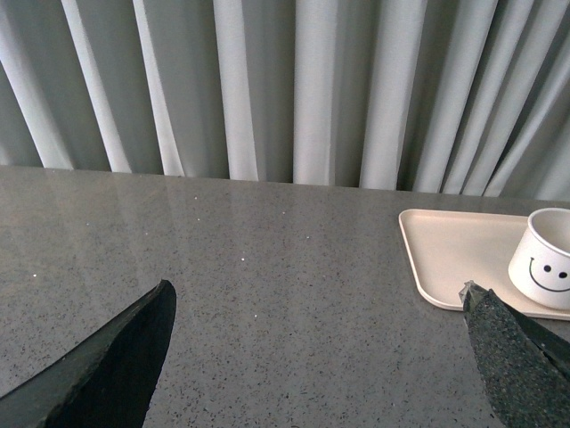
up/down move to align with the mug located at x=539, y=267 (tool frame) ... down: 179 mm
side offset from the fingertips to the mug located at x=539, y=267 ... right: 282 mm
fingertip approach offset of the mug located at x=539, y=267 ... 242 mm
